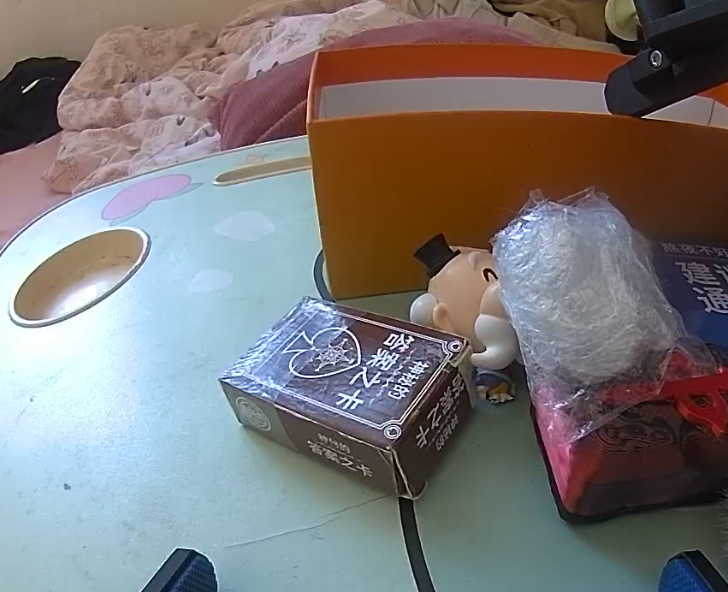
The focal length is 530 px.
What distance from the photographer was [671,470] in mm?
98

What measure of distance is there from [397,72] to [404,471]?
8.34 inches

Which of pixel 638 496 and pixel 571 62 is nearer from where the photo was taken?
pixel 638 496

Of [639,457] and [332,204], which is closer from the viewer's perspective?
[639,457]

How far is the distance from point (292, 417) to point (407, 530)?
38 mm

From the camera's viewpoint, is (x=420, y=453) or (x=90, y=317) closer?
(x=420, y=453)

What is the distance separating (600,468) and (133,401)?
0.139m

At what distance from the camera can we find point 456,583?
0.331ft

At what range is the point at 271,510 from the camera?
0.399ft

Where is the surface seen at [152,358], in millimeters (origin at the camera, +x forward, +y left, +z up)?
(173, 75, -19)

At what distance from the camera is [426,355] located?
127 mm

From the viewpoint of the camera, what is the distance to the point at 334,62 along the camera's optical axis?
0.813 ft

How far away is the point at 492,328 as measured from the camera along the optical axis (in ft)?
0.432

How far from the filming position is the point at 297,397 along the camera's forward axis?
123 mm

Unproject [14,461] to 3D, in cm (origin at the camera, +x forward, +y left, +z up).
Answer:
(14.3, 12.2, -4.7)

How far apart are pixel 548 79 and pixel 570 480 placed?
0.235 m

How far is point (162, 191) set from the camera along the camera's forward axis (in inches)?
11.36
